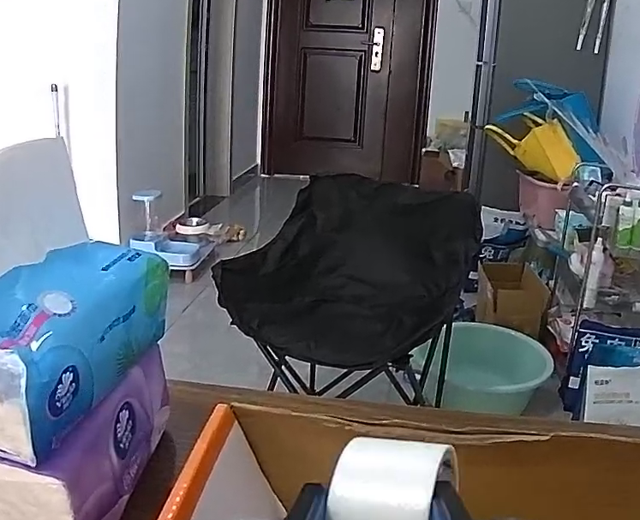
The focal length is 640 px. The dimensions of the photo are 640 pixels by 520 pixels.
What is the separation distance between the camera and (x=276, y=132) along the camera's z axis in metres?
4.579

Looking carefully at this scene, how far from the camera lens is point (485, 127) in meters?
2.495

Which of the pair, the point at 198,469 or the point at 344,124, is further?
the point at 344,124

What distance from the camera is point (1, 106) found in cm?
246.8

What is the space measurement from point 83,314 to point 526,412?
164.9 cm

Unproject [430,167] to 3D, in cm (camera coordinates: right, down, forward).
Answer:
(72.1, -62.1, 417.5)

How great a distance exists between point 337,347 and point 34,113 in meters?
1.876

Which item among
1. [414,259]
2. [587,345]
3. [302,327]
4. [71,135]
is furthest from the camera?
[71,135]

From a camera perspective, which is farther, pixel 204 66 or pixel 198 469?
pixel 204 66

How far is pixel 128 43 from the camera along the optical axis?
2.479 metres

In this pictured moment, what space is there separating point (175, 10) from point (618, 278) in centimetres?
234.3

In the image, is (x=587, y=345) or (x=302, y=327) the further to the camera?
(x=587, y=345)

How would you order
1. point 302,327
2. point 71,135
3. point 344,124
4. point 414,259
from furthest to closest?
point 344,124
point 71,135
point 414,259
point 302,327

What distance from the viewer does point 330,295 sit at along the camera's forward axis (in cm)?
152.9

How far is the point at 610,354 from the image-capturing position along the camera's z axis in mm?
1556

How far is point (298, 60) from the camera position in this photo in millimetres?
4384

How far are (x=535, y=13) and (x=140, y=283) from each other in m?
2.640

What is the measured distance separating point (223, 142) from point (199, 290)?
4.904ft

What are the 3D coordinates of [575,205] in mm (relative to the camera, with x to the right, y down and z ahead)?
(796, -187, 1900)

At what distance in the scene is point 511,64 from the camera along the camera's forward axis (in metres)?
2.598

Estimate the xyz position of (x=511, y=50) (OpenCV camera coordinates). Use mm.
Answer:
(800, -922, 2580)

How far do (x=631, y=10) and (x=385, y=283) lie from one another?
164.9 centimetres

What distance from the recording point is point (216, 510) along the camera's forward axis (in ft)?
0.763
